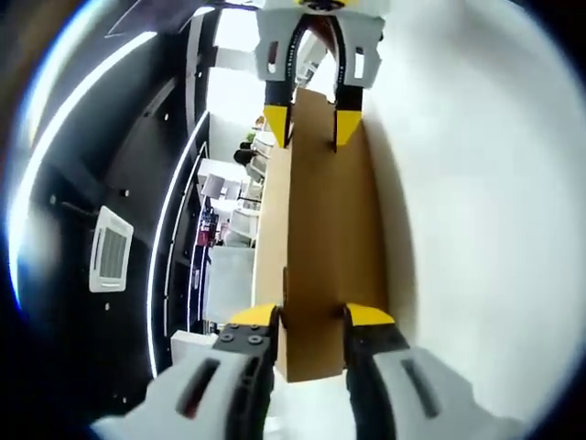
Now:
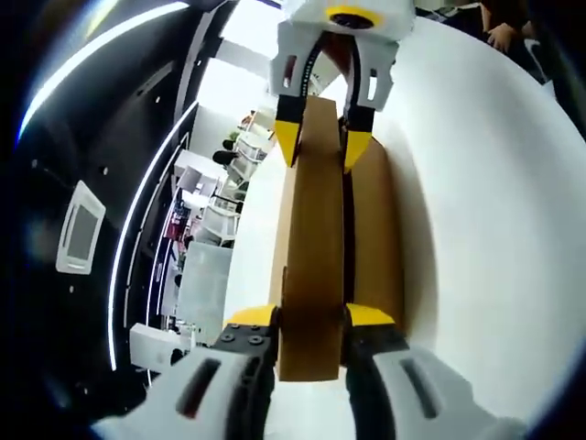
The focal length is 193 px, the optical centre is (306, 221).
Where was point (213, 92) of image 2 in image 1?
[221, 99]
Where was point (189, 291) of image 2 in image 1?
[221, 296]
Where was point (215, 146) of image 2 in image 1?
[233, 149]
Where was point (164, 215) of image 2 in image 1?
[195, 224]
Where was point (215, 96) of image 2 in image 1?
[224, 103]
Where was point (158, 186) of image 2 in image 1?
[184, 197]
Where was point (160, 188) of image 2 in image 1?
[187, 199]
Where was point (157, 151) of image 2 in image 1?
[176, 165]
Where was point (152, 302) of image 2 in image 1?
[192, 309]
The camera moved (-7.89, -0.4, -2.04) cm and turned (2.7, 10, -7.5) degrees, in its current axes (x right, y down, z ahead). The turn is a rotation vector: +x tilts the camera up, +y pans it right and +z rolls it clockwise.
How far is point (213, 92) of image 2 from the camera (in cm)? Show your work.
Same point in image 1: (221, 99)
Lens distortion: too large to triangulate
Depth by eye ≈ 388.9 cm
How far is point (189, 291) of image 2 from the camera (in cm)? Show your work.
Same point in image 1: (221, 296)
Lens distortion: too large to triangulate
Depth by eye ≈ 84.3 cm
